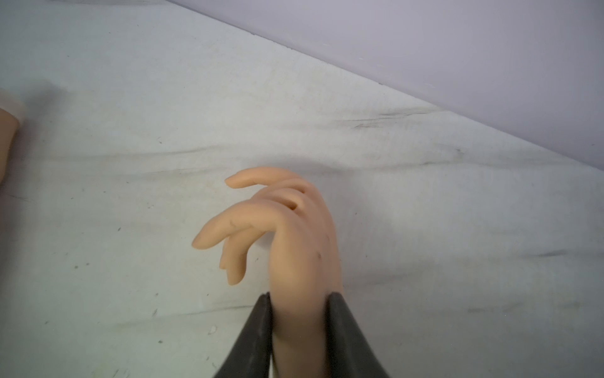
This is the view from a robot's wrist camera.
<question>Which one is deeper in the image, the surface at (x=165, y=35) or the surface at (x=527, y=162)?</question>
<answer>the surface at (x=165, y=35)</answer>
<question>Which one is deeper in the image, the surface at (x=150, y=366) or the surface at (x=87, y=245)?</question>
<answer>the surface at (x=87, y=245)</answer>
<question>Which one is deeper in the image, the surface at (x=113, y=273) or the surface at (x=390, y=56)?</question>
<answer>the surface at (x=390, y=56)</answer>
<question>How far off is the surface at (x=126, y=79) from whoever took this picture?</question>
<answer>about 23.1 cm</answer>
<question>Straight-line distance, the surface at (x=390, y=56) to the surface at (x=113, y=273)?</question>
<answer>about 33.0 cm</answer>
